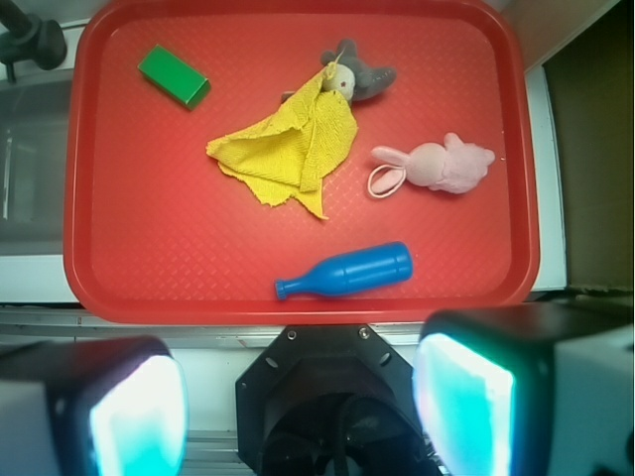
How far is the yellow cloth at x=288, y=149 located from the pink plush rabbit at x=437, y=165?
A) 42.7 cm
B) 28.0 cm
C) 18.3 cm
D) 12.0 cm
D)
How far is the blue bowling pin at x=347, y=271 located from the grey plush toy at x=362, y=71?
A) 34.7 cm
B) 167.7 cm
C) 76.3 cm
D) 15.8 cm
D)
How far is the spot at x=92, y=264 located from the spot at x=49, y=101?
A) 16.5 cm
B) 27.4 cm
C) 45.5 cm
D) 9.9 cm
A)
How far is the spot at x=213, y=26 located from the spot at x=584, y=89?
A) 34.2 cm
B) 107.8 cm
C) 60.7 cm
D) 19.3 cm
A)
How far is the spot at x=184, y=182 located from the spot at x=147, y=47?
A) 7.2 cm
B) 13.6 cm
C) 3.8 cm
B)
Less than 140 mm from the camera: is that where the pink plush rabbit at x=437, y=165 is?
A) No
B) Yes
A)
